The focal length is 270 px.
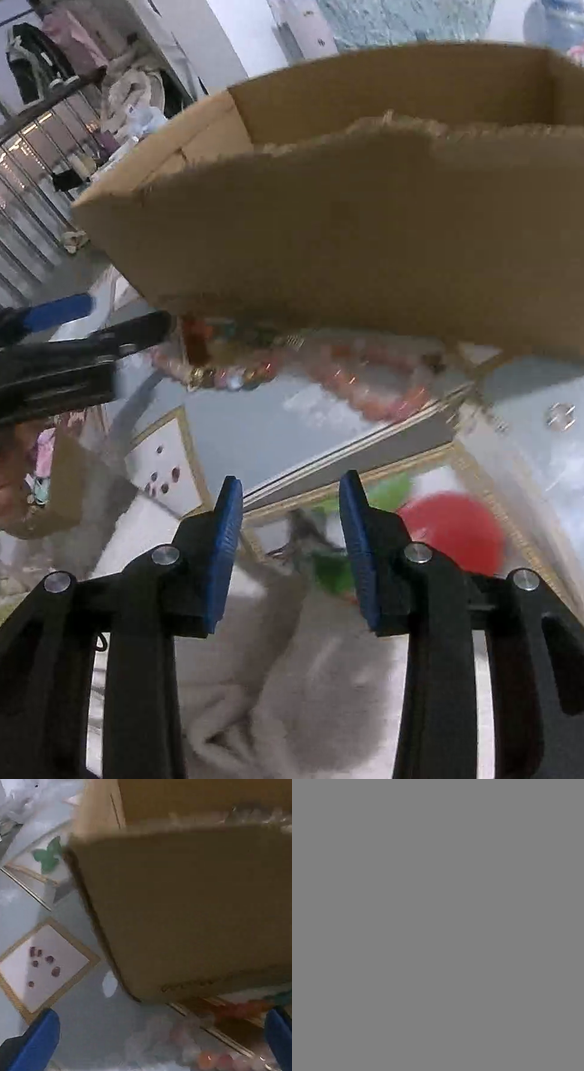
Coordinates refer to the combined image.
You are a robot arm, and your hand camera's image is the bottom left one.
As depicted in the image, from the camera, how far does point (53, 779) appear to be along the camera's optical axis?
1761 millimetres

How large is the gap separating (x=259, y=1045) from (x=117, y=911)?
108mm

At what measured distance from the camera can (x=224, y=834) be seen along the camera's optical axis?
7.3 centimetres

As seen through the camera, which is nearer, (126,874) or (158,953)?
(126,874)

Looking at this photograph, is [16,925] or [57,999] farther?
[16,925]

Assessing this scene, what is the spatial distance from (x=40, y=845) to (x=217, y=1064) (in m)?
0.295

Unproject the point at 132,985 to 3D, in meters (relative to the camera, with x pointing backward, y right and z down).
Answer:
(-0.140, -0.007, 0.031)

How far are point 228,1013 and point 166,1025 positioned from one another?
37 millimetres

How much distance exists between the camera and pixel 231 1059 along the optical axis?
0.129m

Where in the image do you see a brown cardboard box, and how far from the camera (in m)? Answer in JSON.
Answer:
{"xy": [273, 904], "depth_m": 0.097}

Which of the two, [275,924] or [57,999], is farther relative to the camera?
[57,999]

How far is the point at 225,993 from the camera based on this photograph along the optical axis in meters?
0.155

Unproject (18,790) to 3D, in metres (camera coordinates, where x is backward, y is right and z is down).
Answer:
(-1.509, -0.847, -0.886)

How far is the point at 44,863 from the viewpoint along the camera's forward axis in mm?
275

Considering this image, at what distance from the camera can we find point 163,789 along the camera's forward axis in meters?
0.281

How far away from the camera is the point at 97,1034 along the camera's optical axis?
0.152 m

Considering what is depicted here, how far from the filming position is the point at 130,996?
0.541ft

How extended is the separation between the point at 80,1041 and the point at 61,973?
5.3cm
